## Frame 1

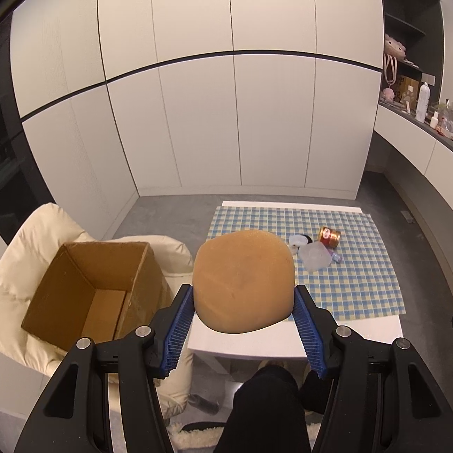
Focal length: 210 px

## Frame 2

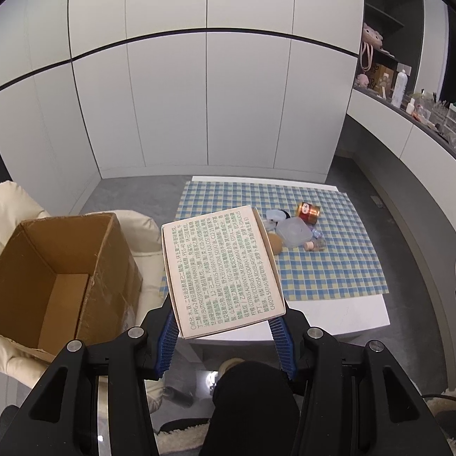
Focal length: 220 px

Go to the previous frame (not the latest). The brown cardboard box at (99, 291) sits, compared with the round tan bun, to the left in the photo.
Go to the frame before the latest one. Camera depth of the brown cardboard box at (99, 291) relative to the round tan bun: farther.
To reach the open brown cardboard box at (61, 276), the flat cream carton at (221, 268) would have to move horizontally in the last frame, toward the left.
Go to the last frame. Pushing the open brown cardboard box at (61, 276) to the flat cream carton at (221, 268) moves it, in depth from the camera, closer
